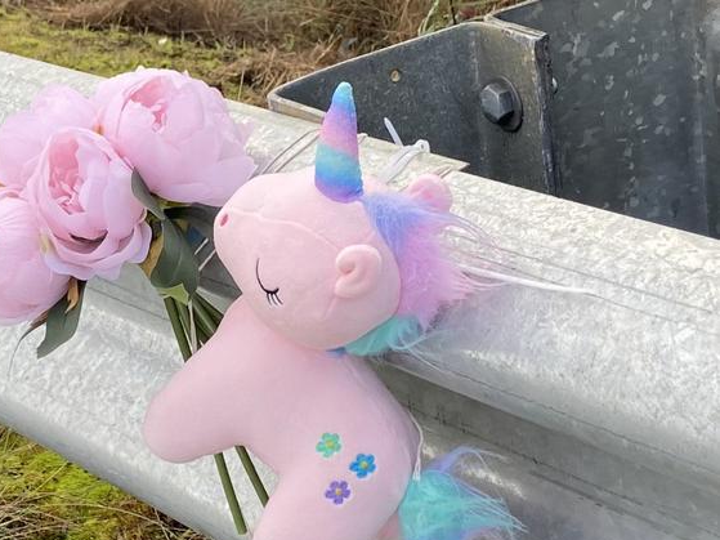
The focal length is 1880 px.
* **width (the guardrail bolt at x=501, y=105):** 2.9 centimetres
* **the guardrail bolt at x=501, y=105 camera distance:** 139.9 centimetres
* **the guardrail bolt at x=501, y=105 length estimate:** 4.0 centimetres
